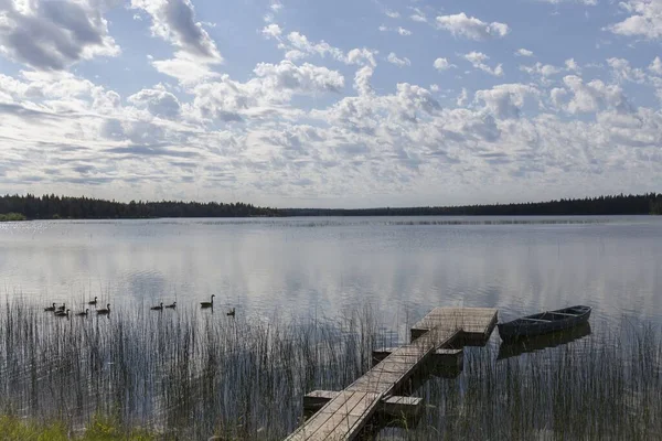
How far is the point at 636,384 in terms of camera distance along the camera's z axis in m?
10.0

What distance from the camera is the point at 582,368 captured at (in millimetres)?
9797

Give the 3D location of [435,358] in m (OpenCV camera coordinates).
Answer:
(2.21, 2.94, 12.30)

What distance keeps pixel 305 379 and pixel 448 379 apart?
273 cm

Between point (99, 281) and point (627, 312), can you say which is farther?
point (99, 281)

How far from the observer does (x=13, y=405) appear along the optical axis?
30.7 feet

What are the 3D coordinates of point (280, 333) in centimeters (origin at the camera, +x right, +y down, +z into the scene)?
(-130, 293, 1500)

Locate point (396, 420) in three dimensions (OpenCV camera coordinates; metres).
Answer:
(0.98, 3.00, 8.67)

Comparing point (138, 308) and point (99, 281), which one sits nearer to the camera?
point (138, 308)

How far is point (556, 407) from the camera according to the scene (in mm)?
8641

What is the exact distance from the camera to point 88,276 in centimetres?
2878

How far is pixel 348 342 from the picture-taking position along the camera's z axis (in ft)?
40.4

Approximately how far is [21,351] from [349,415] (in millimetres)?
8313

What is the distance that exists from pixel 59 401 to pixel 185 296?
510 inches

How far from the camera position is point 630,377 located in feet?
35.1

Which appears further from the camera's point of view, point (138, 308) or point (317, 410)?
point (138, 308)

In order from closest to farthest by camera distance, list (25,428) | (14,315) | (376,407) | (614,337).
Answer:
(25,428)
(376,407)
(614,337)
(14,315)

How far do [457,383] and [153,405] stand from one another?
5604 millimetres

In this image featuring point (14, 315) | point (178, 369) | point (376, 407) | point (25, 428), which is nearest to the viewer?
point (25, 428)

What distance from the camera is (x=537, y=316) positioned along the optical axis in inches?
643

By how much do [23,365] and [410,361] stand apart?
25.3 ft

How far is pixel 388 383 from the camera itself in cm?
992

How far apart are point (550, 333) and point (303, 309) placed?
7.54 meters
